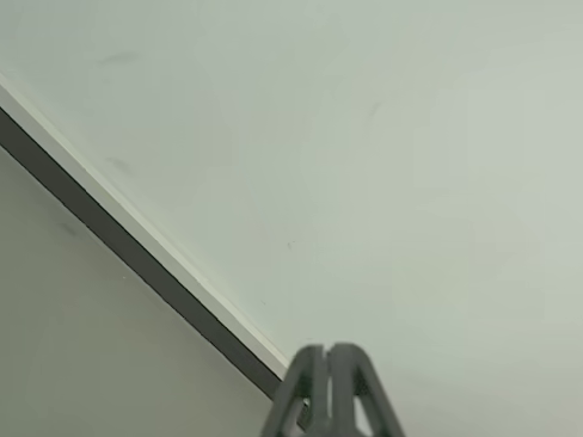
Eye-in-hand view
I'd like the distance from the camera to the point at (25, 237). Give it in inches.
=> 26.4 inches
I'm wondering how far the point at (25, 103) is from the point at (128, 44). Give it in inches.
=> 5.7 inches
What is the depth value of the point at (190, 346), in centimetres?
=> 78.0 centimetres
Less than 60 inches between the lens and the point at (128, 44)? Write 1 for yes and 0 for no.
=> 1
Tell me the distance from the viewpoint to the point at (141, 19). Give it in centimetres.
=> 62.7 centimetres
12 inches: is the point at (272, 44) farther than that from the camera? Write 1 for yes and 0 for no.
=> 1
